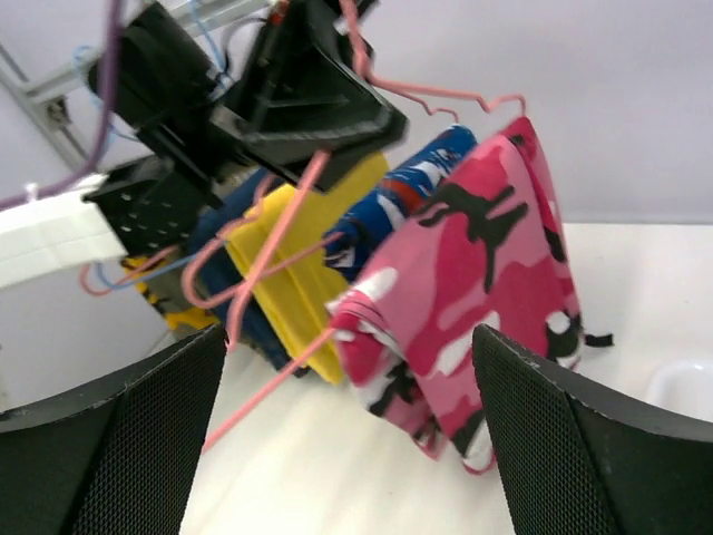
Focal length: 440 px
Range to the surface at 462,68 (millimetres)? 690 millimetres
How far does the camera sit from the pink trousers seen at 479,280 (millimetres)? 338 millimetres
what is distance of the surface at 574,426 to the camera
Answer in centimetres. 7.9 centimetres
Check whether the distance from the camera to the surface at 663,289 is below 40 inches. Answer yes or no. yes
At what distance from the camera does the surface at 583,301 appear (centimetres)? 61.0 centimetres
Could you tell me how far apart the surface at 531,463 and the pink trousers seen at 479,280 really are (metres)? 0.249 metres
